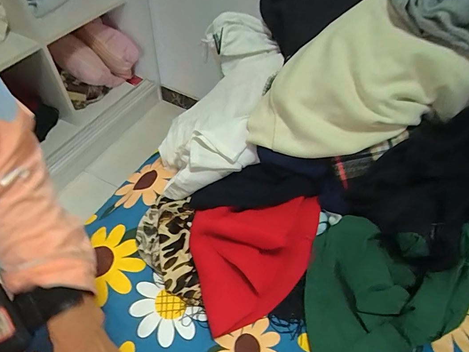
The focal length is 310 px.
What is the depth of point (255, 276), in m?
0.458
